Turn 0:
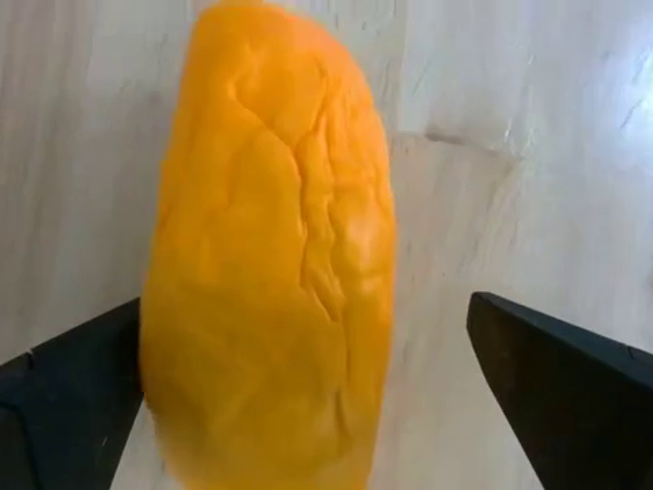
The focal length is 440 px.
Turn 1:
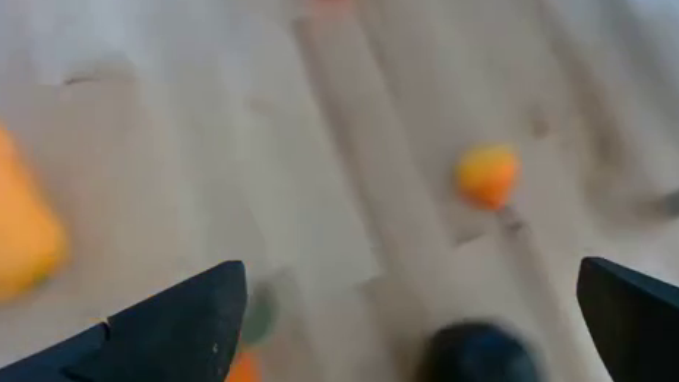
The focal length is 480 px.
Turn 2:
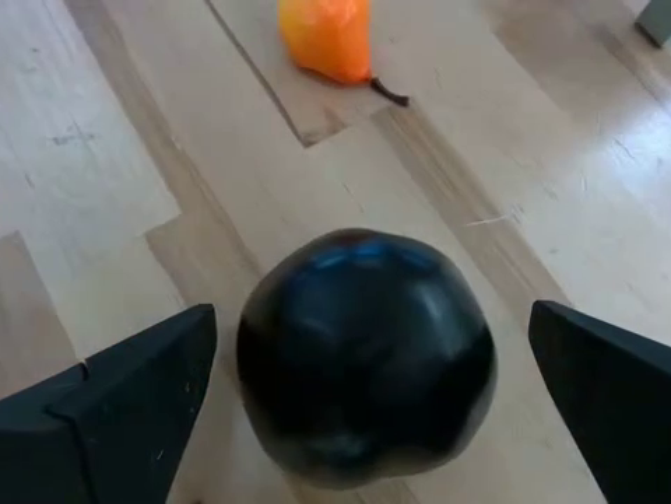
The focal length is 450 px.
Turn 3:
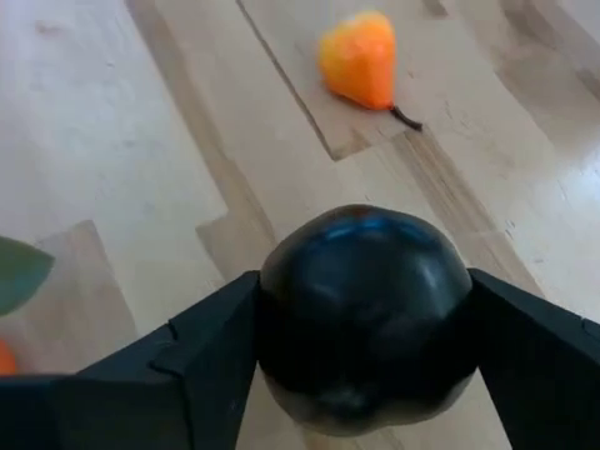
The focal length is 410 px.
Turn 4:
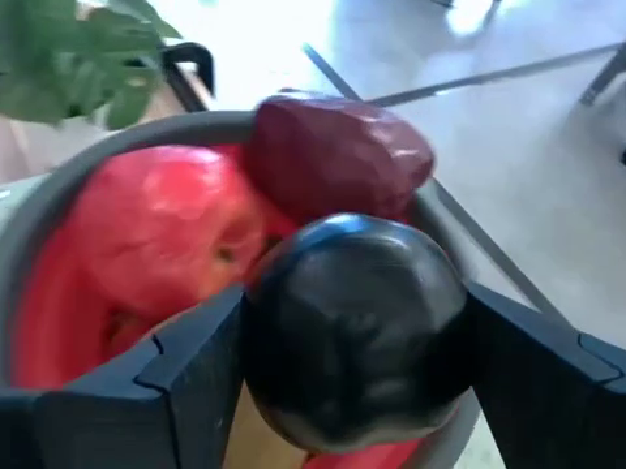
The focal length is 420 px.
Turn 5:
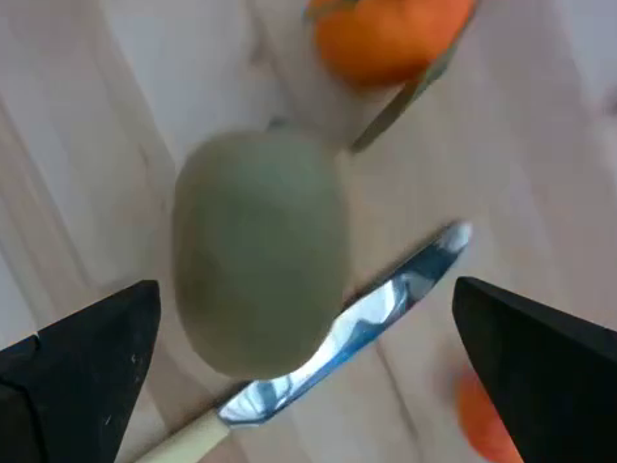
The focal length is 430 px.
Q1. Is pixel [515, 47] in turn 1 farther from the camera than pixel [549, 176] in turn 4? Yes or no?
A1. no

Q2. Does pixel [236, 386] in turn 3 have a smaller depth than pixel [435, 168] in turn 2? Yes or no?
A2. yes

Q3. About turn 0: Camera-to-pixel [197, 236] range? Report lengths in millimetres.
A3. 74 millimeters

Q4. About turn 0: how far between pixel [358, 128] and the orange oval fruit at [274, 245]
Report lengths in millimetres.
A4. 28 millimeters

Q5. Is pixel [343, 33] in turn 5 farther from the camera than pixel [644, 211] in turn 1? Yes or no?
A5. no

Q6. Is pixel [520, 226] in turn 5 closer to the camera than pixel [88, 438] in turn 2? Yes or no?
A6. no

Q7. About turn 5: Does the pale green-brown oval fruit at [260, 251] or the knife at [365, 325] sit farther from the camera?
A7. the knife

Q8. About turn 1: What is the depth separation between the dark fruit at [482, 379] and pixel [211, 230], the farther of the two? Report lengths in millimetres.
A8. 51 millimeters

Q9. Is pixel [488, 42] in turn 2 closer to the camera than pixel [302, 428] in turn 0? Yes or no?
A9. no

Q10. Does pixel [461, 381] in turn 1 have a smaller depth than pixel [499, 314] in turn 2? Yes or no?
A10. no

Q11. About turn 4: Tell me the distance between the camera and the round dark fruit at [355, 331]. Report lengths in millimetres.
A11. 84 millimeters

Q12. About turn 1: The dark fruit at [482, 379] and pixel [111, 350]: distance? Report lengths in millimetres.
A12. 159 millimeters

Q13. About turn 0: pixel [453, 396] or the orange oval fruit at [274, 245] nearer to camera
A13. the orange oval fruit at [274, 245]

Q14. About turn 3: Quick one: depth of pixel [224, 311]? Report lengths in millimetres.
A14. 81 millimeters

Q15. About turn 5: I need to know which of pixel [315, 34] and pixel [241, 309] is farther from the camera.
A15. pixel [315, 34]

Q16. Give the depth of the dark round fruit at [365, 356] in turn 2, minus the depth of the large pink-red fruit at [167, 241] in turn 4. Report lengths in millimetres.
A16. -75 millimeters

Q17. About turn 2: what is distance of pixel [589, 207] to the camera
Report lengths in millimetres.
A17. 150 millimeters

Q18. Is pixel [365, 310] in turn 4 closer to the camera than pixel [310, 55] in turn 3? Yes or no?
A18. yes

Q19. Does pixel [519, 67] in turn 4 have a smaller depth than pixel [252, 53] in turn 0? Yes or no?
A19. no

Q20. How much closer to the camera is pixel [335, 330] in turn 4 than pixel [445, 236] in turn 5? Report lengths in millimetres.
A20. 64 millimeters

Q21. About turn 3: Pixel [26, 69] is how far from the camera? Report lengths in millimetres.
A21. 168 millimeters

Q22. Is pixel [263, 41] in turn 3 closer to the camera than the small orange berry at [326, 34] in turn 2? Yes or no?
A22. no

